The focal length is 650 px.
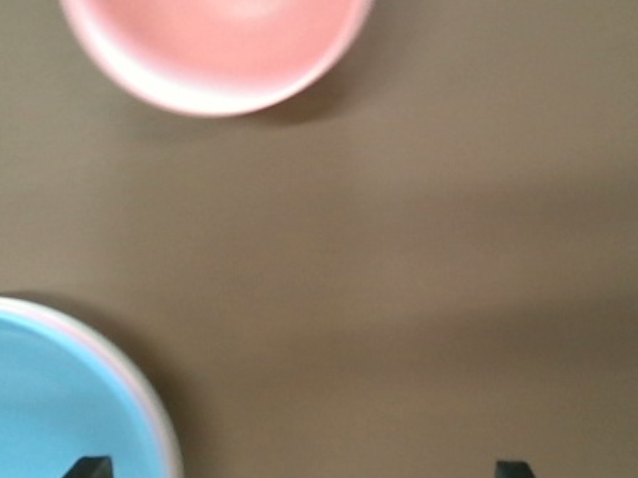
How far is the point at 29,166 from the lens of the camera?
1.149 feet

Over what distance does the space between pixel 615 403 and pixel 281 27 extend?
10.33 inches

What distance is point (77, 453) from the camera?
0.37 metres

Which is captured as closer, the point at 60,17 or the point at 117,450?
the point at 60,17

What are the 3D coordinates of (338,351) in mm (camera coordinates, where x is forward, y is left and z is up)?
(350, -11, -61)

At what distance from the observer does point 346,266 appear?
0.34 metres

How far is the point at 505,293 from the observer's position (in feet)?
1.10

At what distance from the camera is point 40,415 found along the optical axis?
364mm

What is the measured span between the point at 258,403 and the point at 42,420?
0.12 metres

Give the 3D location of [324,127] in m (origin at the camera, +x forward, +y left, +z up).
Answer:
(0.331, -0.003, 0.057)

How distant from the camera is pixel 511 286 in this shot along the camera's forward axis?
334mm

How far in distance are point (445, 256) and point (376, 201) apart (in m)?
0.05

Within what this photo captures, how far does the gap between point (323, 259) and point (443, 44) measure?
12.5 cm

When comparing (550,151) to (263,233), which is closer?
(550,151)

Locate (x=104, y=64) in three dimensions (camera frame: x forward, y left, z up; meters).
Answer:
(0.288, 0.094, 0.077)

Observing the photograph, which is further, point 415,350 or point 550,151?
point 415,350

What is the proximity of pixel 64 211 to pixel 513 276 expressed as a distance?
24.1cm

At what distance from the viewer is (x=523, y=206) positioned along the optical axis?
326 millimetres

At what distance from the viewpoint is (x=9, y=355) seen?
355 millimetres

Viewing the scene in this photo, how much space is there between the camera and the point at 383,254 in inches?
13.33

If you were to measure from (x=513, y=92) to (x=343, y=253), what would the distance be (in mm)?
119
